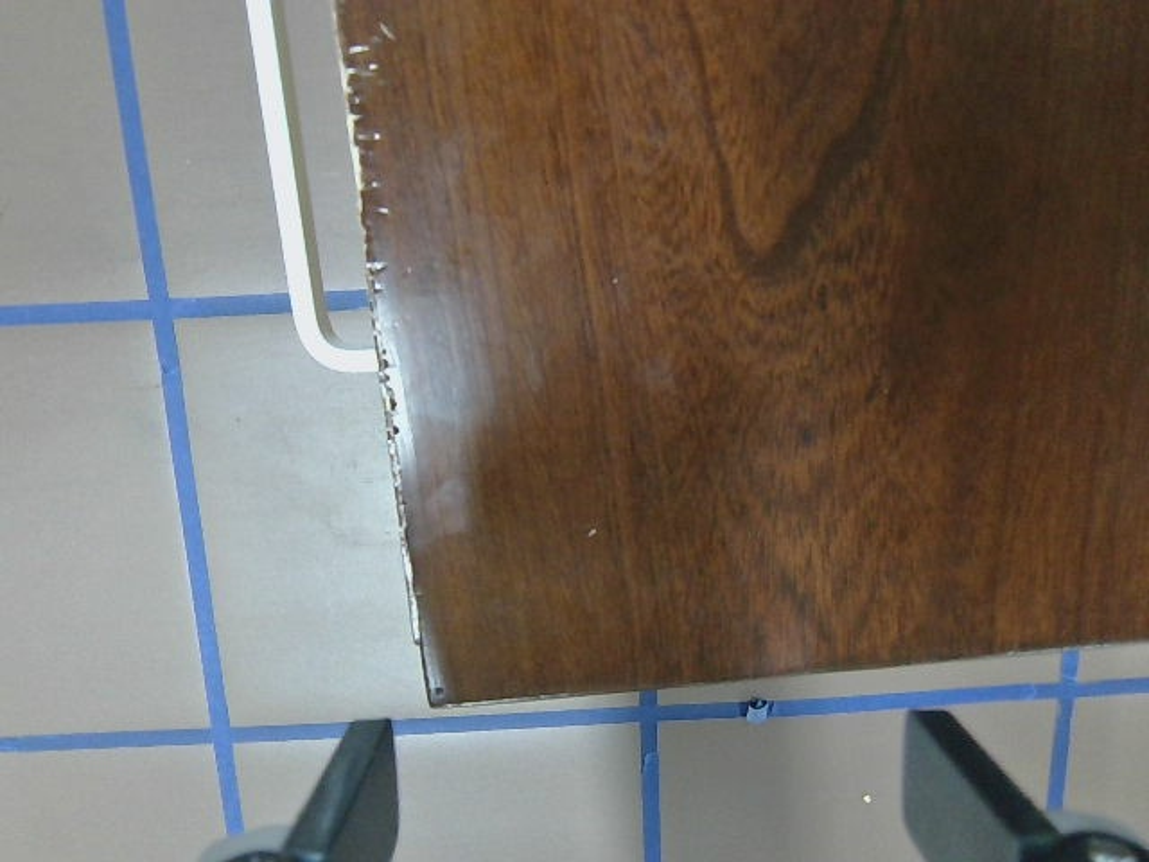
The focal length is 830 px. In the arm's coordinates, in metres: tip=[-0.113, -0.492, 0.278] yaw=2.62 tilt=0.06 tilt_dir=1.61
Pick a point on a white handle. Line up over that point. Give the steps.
White handle: at (284, 187)
Going straight down, the gripper lands at: (616, 593)
Gap right in the picture: about -0.100 m
Gap up in the picture: about 0.119 m
Picture right, in the arm's axes = (cos(yaw), sin(yaw)) = (cos(2.62), sin(2.62)) = (-0.867, 0.498)
Picture up, in the arm's axes = (-sin(yaw), cos(yaw)) = (-0.498, -0.867)
Move = gap right * picture right + gap up * picture up = -0.100 * (-0.867, 0.498) + 0.119 * (-0.498, -0.867) = (0.027, -0.153) m
Target = tip + move = (-0.113, -0.492) + (0.027, -0.153) = (-0.086, -0.645) m
Length of the move = sqrt(0.027^2 + (-0.153)^2) = 0.155 m
Lined up before the move (within 0.02 m)? 0.155 >= 0.02, so no
